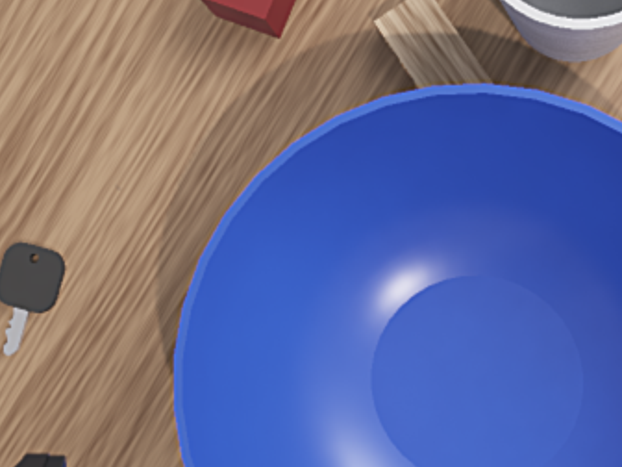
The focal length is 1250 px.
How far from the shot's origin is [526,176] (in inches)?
17.71

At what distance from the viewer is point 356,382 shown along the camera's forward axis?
1.558ft

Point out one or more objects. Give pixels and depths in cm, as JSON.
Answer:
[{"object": "block", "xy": [428, 43], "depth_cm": 47.7}, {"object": "bowl", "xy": [474, 378], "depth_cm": 46.9}]

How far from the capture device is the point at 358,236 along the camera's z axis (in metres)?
0.467

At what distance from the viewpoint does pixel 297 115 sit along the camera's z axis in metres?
0.496

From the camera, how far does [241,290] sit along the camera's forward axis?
17.53 inches

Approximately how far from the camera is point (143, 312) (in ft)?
1.635

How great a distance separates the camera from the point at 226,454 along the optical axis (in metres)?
0.435
